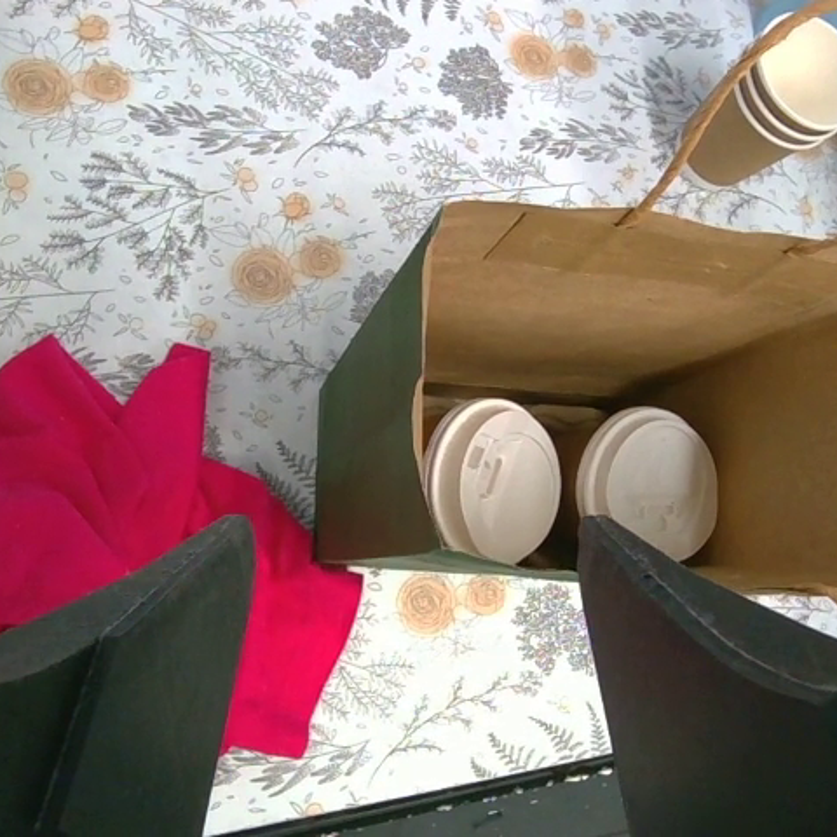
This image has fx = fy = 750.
What is the distance between the camera and the bag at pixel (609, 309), in mm? Digits only.
=> 337
Do we move right or left to line up with the bag?
=> right
How far ahead, along the approach direction, is the cup at pixel (490, 469) from the gripper fingers, in mm? Digits only.
=> 143
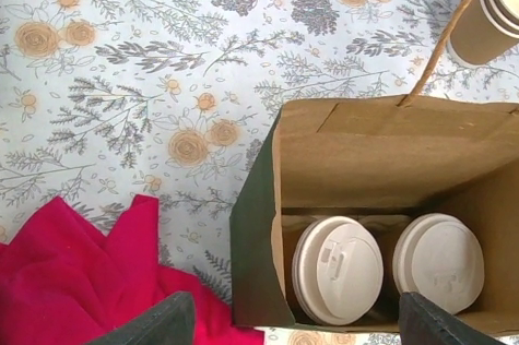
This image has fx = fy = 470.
What is the distance between the camera and the cup at pixel (333, 270), in mm? Digits only.
=> 367
Do we move right or left to line up with the bag at pixel (514, 166)?
=> right
How far ahead, along the approach direction, is the bag at pixel (514, 166) from the gripper fingers, in mm? Digits only.
=> 193
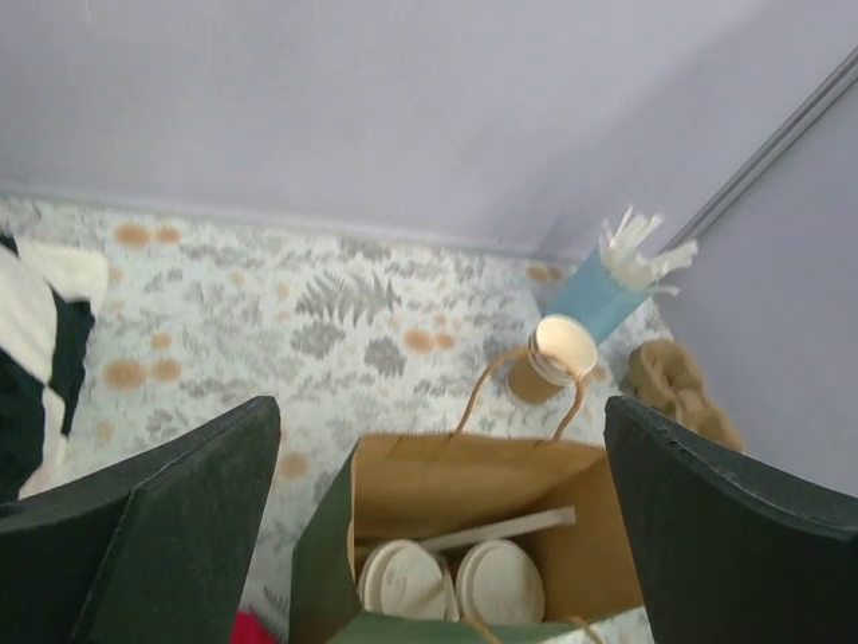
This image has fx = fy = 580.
What is the distance between the camera and the bag at pixel (424, 486), in mm? Digits only.
=> 473
Do we move right or left to line up with the bag at pixel (424, 486)?
=> left
